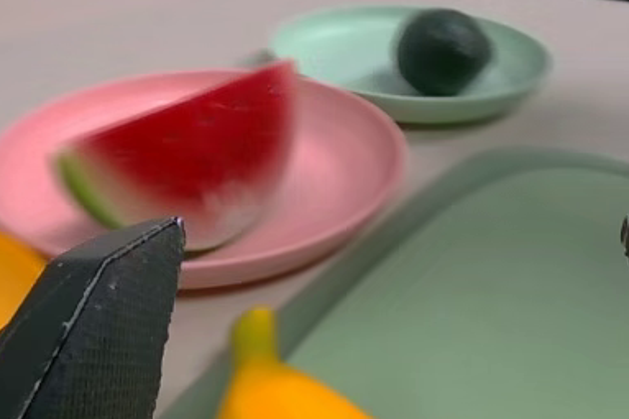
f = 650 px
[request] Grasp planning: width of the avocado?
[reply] 2.2 inches
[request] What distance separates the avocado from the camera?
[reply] 15.5 inches
